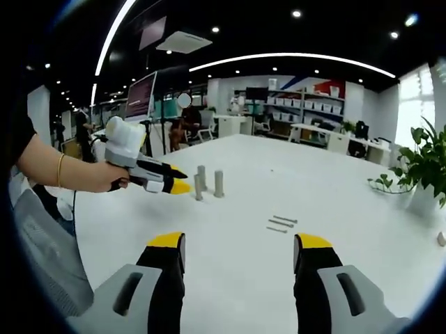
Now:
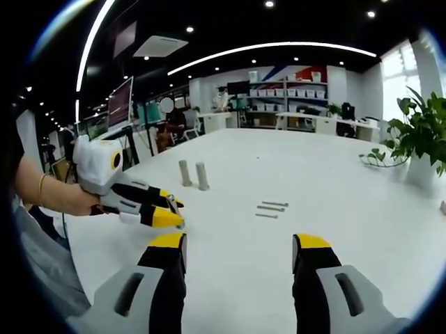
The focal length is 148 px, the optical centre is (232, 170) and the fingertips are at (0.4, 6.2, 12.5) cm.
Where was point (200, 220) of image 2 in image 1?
[213, 226]
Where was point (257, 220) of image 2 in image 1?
[267, 233]
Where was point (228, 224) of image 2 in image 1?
[240, 233]
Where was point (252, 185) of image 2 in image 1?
[265, 198]
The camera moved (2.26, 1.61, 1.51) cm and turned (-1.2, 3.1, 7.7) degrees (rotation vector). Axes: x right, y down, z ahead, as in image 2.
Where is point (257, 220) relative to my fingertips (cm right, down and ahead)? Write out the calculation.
In image 1: (267, 233)
Lens distortion: small
Without the rotation = (267, 233) rotated by (1.2, -3.1, -7.7) degrees = (266, 224)
Shift in x = 266 − 257 = 9 px, too small to triangulate
Depth by eye ≈ 23.9 cm
Right of the camera ≈ 4.3 cm
Down from the camera ≈ 8.7 cm
Offset = (right, down, depth) − fingertips = (4.3, 8.7, 23.9) − (0.4, 6.2, 12.5) = (3.9, 2.5, 11.4) cm
Would the fingertips close on that exact spot? no
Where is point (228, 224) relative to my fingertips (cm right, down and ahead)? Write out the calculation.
In image 1: (240, 233)
Lens distortion: too large to triangulate
Depth by eye ≈ 23.7 cm
Right of the camera ≈ -0.6 cm
Down from the camera ≈ 9.2 cm
Offset = (right, down, depth) − fingertips = (-0.6, 9.2, 23.7) − (0.4, 6.2, 12.5) = (-1.0, 3.0, 11.2) cm
Would the fingertips close on that exact spot? no
